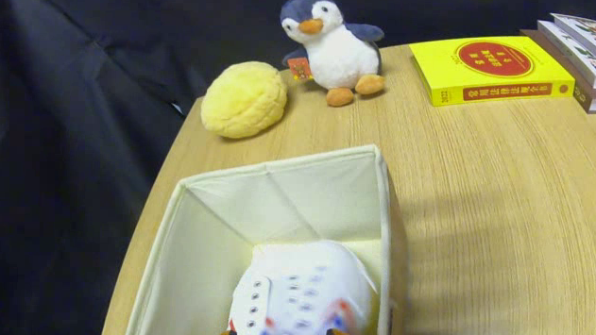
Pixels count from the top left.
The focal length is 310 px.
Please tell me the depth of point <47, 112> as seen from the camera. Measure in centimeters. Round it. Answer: 69 centimeters
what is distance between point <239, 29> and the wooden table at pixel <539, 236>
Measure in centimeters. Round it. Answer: 82 centimeters
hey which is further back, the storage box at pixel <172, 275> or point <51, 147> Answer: Point <51, 147>
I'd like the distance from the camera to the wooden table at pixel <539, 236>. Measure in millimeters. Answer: 260 millimeters
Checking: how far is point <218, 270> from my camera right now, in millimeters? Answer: 297 millimeters
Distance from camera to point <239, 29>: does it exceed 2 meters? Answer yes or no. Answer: No
